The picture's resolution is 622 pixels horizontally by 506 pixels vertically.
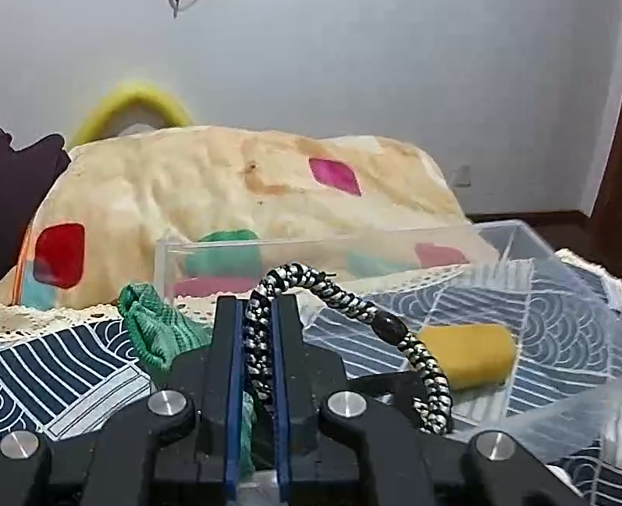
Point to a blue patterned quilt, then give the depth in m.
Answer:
[10, 387], 0.250 m

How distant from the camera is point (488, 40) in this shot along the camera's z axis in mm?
1643

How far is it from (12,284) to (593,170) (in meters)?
2.50

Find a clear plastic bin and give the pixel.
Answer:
(572,372)

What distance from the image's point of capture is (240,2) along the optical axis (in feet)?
4.37

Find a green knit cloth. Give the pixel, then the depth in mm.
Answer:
(154,325), 160 mm

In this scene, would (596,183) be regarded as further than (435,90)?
Yes

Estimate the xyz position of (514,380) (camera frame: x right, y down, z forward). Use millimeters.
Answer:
(138, 89, 297)

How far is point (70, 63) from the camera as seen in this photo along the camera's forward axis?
1267 millimetres

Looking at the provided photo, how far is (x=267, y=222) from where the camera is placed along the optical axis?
657 millimetres

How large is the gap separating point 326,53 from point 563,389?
143.4 centimetres

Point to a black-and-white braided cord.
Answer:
(360, 311)

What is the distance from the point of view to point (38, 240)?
1.880ft

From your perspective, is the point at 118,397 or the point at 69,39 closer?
the point at 118,397

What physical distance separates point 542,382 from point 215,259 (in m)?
0.23

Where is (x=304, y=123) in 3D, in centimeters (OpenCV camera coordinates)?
(-1.8, -44.2, 160.9)

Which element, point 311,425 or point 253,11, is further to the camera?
point 253,11

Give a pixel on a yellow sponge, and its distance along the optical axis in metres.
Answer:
[470,348], 0.273 metres

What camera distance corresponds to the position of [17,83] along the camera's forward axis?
124.0cm

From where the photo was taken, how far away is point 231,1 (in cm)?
132.3

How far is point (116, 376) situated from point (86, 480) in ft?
0.78

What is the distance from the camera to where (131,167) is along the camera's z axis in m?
0.70
